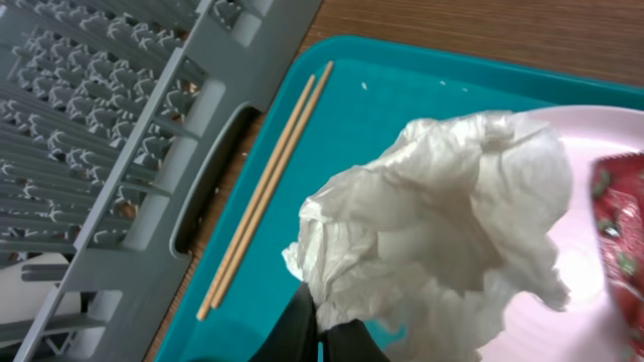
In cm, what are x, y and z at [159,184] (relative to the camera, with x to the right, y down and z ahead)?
(-12.9, 0.4, 26.3)

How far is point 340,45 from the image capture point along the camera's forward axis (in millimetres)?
288

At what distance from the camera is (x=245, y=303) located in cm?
27.7

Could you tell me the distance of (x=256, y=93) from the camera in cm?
30.2

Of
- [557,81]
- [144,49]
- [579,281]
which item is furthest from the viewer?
[144,49]

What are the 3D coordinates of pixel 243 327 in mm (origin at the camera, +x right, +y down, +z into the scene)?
(-64, 124, 272)

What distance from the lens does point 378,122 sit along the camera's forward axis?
0.268 meters

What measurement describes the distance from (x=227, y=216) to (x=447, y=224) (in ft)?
0.705

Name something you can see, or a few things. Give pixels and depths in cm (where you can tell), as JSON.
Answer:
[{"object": "tissue", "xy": [442, 231]}, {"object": "red wrapper", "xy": [615, 210], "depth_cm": 17.6}, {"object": "teal tray", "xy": [404, 91], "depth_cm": 26.5}, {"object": "pink bowl", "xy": [604, 301], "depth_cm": 18.1}]

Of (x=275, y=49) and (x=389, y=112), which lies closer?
(x=389, y=112)

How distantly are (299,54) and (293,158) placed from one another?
10.9 cm

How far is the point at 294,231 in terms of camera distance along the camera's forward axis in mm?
274

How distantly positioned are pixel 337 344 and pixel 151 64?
0.407 m

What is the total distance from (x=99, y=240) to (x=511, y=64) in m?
0.319

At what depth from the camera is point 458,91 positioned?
248mm

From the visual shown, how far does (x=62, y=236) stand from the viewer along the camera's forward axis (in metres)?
0.378

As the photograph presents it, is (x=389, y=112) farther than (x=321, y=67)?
No

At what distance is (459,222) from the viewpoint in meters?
0.123
